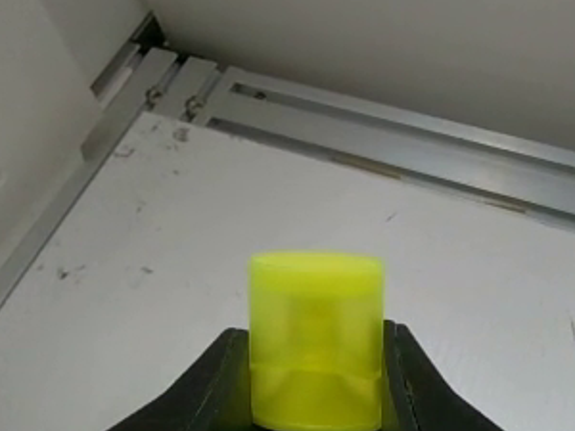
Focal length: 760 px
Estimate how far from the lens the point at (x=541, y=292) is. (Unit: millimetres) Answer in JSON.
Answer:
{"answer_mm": 346}
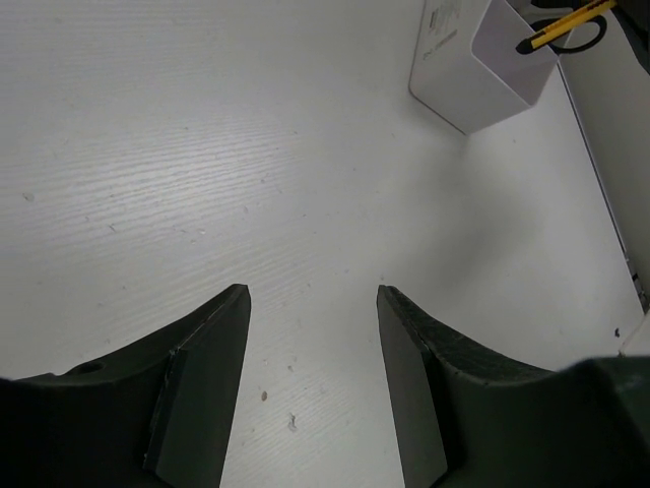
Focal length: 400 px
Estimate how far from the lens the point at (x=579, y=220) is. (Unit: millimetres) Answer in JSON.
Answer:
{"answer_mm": 518}
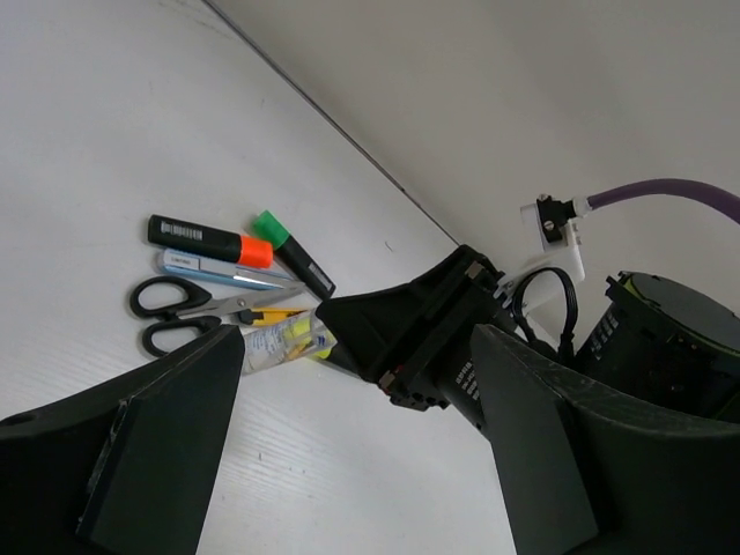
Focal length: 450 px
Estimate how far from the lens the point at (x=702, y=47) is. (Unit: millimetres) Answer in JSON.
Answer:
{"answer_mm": 476}
